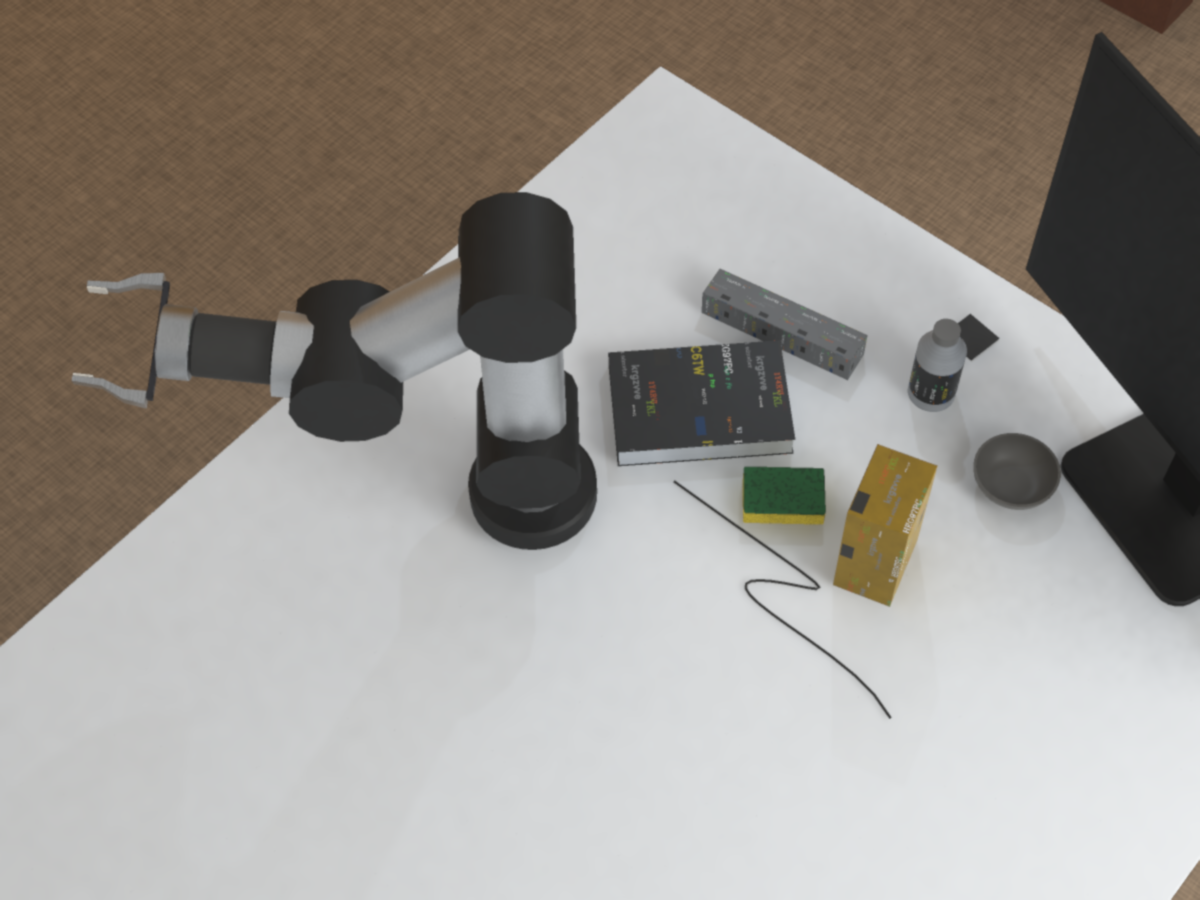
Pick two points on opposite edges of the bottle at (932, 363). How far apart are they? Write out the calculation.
True size: about 5.4 cm
Opposite edges: (914, 359), (961, 370)
Size in pixels = sqrt((961 - 914)^2 + (370 - 359)^2) = 48 px
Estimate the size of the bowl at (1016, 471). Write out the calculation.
True size: about 9.4 cm
Opposite edges: (974, 471), (1060, 471)
Size in pixels = 1060 - 974 = 86 px
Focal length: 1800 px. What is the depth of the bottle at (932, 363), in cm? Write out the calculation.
Depth = focal length * true size / size in pixels = 1800 * 5.4 / 48 = 202.5 cm
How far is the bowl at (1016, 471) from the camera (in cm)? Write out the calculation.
Depth = focal length * true size / size in pixels = 1800 * 9.4 / 86 = 196.7 cm
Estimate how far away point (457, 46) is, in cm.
334.1
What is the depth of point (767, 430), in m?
2.033
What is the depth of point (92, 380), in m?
1.718
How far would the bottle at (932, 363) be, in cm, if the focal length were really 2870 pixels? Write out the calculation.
Depth = focal length * true size / size in pixels = 2870 * 5.4 / 48 = 322.9 cm
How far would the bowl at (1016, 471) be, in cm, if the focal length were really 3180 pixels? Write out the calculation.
Depth = focal length * true size / size in pixels = 3180 * 9.4 / 86 = 347.6 cm
